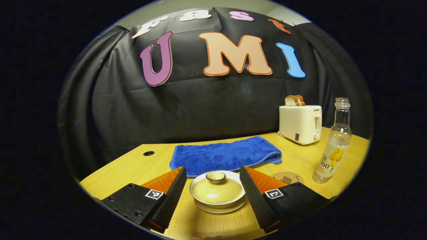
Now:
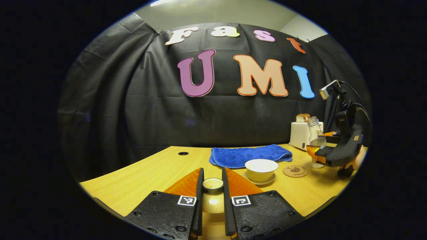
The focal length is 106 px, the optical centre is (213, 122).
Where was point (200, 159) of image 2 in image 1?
[162, 160]
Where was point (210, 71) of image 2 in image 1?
[168, 54]
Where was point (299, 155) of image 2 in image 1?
[292, 152]
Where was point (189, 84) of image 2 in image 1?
[150, 73]
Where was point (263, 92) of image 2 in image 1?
[239, 70]
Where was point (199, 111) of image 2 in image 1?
[163, 101]
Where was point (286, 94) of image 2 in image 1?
[269, 72]
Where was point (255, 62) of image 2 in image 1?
[227, 38]
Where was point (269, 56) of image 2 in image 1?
[245, 33]
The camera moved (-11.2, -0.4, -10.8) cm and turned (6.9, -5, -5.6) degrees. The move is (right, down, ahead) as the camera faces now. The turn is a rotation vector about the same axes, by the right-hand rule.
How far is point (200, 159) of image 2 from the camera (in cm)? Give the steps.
In image 1: (162, 160)
Lens distortion: too large to triangulate
Estimated depth: about 43.1 cm
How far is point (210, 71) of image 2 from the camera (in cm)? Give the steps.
In image 1: (168, 54)
Lens distortion: too large to triangulate
Estimated depth: about 49.6 cm
